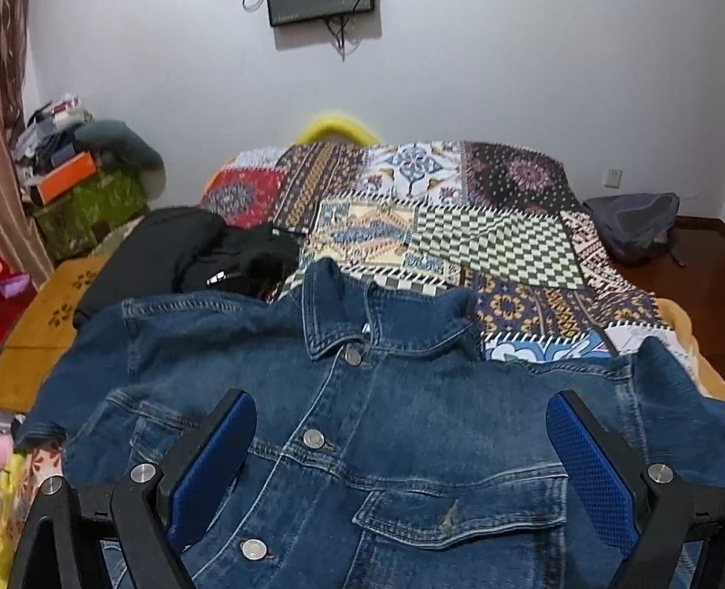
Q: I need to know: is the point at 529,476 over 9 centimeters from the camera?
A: yes
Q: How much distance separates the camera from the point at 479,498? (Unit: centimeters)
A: Looks like 19.3 centimeters.
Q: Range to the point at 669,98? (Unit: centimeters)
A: Roughly 105.1 centimeters from the viewpoint.
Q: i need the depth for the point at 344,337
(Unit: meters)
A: About 0.354 meters.
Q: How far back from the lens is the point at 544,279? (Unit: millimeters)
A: 479 millimeters from the camera.
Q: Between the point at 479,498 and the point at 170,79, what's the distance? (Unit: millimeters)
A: About 1793 millimeters apart.
